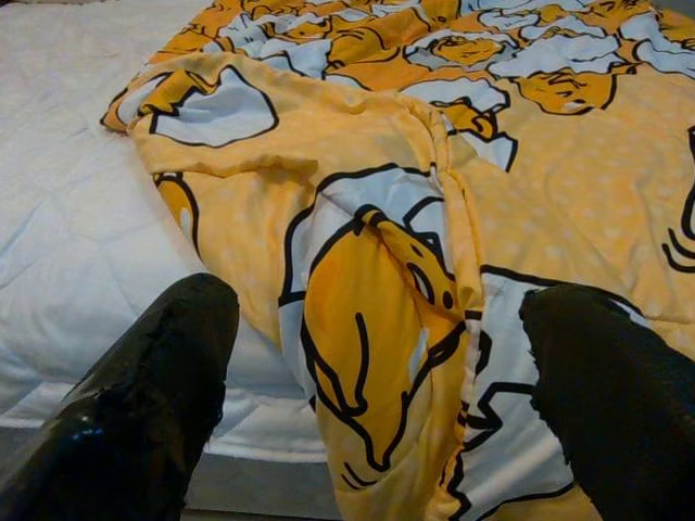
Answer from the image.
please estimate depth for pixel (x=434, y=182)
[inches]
about 14.3 in
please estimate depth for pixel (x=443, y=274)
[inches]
about 11.6 in
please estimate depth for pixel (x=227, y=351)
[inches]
about 3.7 in
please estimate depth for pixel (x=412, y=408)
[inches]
about 11.3 in
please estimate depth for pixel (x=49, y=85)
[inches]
about 27.4 in
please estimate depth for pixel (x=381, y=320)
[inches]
about 11.4 in
